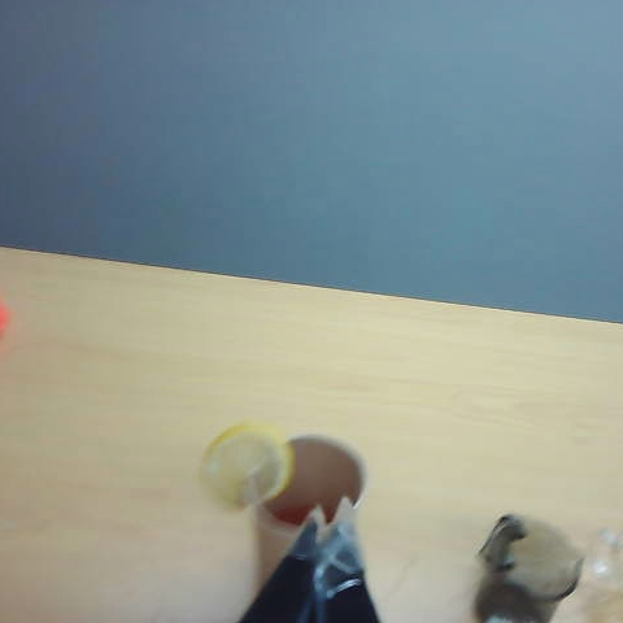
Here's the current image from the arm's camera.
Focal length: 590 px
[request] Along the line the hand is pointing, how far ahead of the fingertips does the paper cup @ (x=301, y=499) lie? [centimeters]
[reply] roughly 22.6cm
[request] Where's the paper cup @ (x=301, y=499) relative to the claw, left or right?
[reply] left
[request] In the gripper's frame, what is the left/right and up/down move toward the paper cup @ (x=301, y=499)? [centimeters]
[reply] left: 4.6cm, down: 22.7cm
